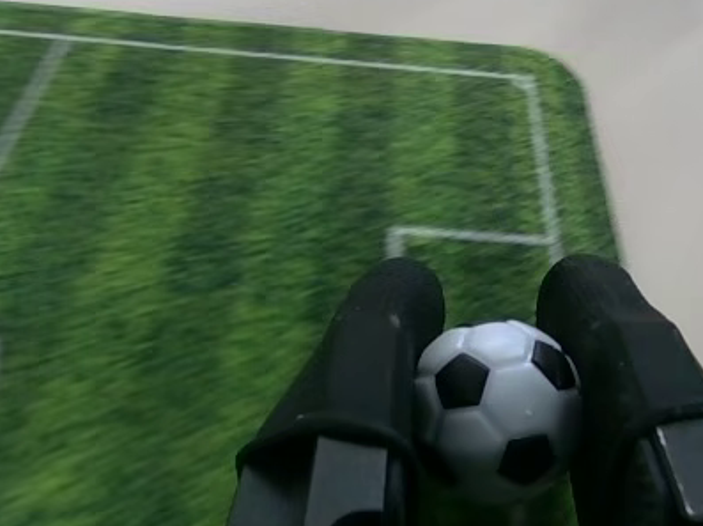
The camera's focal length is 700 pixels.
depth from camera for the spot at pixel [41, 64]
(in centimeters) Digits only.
16.7
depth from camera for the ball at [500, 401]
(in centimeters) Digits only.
7.6
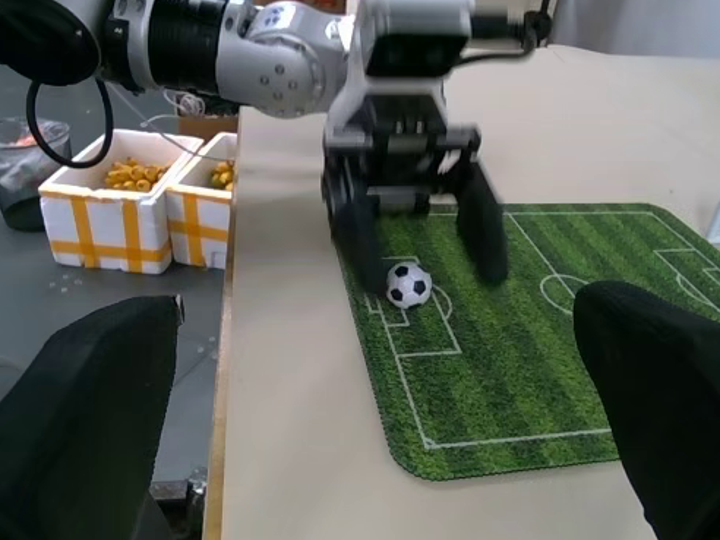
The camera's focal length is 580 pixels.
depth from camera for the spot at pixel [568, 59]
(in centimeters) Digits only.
75.6
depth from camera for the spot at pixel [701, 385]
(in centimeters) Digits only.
6.9
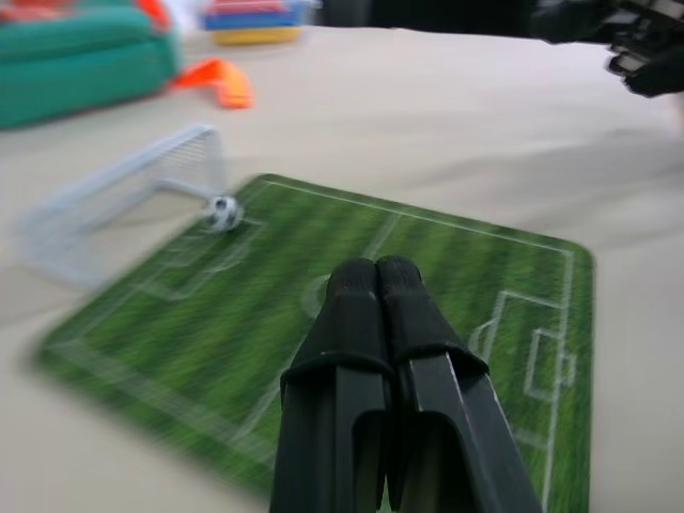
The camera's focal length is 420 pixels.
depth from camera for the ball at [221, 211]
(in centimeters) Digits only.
28.0
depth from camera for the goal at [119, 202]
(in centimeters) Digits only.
31.1
